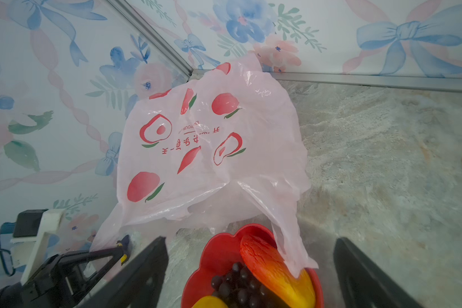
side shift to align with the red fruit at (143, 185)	left 167 millimeters
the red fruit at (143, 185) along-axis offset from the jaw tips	176 millimeters
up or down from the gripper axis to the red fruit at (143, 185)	down
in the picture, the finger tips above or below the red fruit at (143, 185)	below
